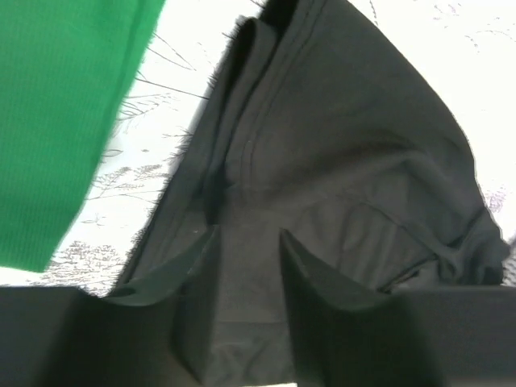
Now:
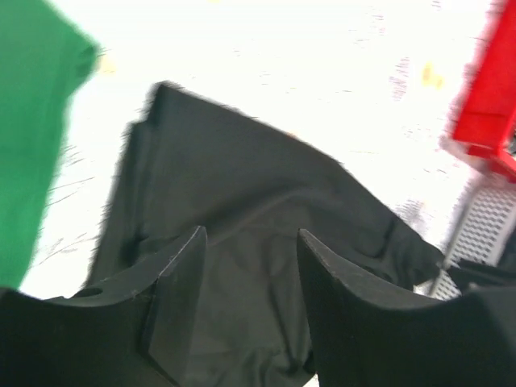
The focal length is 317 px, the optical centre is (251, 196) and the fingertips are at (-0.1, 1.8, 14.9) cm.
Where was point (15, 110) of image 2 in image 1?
out of view
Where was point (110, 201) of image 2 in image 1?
[190, 130]
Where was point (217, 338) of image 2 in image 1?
[269, 308]
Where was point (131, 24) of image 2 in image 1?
out of view
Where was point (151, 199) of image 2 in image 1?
[245, 135]
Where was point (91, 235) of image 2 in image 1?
[162, 170]
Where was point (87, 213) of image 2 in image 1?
[162, 139]
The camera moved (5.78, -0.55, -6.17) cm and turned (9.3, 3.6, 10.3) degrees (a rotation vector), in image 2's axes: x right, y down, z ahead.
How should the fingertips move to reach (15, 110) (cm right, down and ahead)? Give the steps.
Match in image 1: out of view, so can't triangulate
Estimated depth ~ 16.3 cm
Right of the camera ~ -12.3 cm
Down from the camera ~ -4.5 cm
Offset = (right, down, depth) - fingertips = (-12.3, -4.5, 16.3) - (-0.1, 1.8, 14.9) = (-12.2, -6.3, 1.4) cm
If I closed now, would that point be between the fingertips? no
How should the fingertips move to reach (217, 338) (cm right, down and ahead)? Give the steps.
Match in image 1: (269, 308)
Lens distortion: small
Without the rotation = (269, 308) rotated by (-9.3, -3.6, -10.3) degrees = (276, 365)
Disparity in x = 276 - 217 = 59 px
Pixels from centre = 276 - 251 = 25 px
Depth = (focal length * move right - pixels from centre * move ahead) / disparity = (317 * 5.78 - 25 * (-6.17)) / 59 = (1832.26 - (-154.25)) / 59 = 1986.51 / 59 = 33.7 cm
Right of the camera = (x - centre x) * depth / focal length = (217 - 251) * 33.7 / 317 = -3.6 cm
Down from the camera = (y - centre y) * depth / focal length = (338 - 196) * 33.7 / 317 = 15.1 cm
Offset = (right, down, depth) - fingertips = (-3.6, 15.1, 33.7) - (-0.1, 1.8, 14.9) = (-3.5, 13.3, 18.8) cm
If I closed now, would that point be between the fingertips? no
